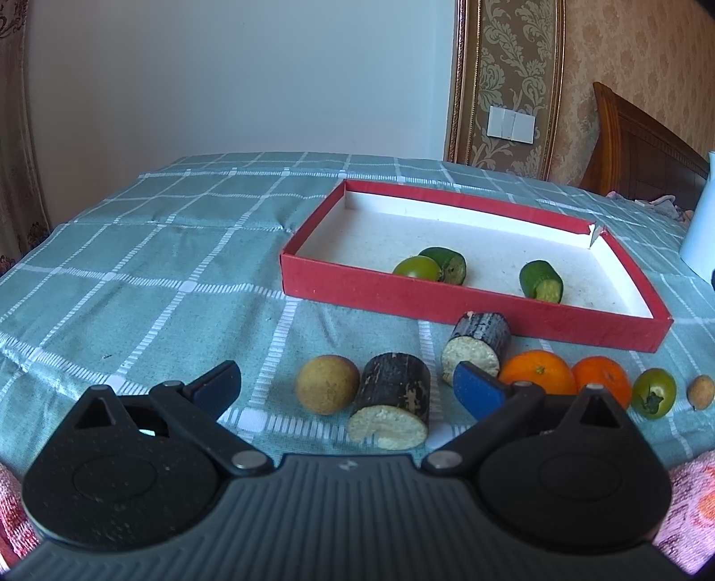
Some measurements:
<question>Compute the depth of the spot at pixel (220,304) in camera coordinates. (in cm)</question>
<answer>~22.4cm</answer>
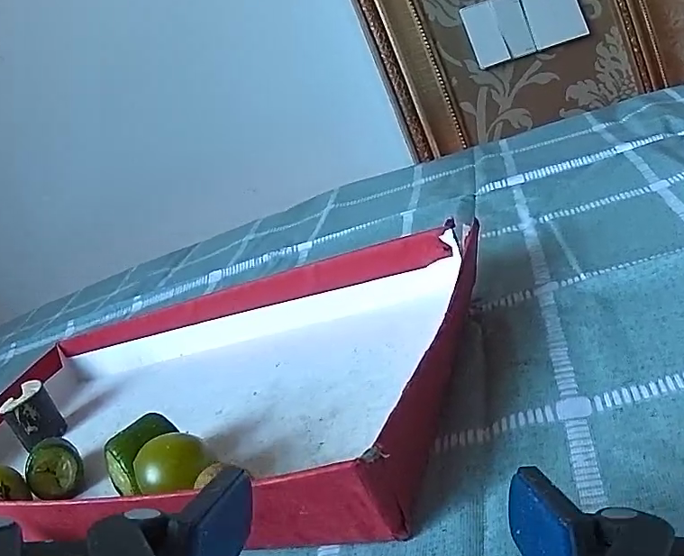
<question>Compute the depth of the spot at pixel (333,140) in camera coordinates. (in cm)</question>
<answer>~95.7cm</answer>
